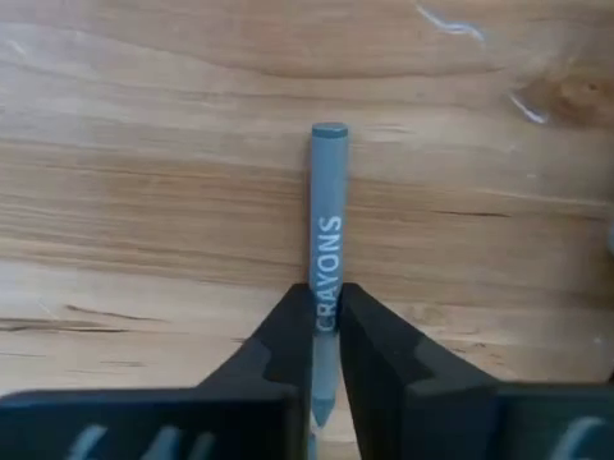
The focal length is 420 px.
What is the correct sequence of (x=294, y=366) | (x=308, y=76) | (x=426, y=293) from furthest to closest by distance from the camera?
(x=426, y=293)
(x=308, y=76)
(x=294, y=366)

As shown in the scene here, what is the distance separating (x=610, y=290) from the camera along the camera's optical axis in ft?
0.37

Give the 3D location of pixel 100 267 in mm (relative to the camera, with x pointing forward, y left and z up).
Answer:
(101, 51, -9)

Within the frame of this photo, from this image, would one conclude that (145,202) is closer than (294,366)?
No

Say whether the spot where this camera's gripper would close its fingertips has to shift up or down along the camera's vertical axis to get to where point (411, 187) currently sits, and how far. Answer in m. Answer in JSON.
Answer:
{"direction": "up", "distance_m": 0.029}

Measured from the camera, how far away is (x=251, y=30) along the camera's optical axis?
0.268 ft

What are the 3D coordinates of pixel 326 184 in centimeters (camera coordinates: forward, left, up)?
(9.0, -0.4, 1.0)

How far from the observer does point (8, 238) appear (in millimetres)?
96

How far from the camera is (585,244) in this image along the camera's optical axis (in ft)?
0.35

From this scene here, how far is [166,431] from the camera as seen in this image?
0.114 feet

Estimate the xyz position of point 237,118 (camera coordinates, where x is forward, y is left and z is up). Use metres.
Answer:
(0.088, 0.015, 0.024)

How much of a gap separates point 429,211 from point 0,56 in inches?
3.84

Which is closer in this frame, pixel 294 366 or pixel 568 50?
pixel 294 366

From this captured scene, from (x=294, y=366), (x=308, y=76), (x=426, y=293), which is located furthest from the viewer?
(x=426, y=293)

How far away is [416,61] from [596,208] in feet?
0.19

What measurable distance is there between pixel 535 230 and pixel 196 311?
3.44 inches

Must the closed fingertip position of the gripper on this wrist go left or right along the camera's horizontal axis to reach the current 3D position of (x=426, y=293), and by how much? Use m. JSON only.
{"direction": "right", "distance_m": 0.025}

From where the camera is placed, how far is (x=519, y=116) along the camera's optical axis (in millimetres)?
92

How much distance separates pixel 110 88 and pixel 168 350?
0.07 metres

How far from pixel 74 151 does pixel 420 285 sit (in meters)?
0.09

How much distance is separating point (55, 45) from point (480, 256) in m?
0.11

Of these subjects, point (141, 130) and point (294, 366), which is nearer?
point (294, 366)

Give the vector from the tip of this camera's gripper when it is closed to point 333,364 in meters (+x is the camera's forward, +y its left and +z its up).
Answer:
(0.002, -0.001, -0.017)

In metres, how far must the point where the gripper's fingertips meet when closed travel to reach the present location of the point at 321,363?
0.02

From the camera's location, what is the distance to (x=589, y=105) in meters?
0.09

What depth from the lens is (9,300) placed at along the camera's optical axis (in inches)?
4.05

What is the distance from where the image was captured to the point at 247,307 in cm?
10.8
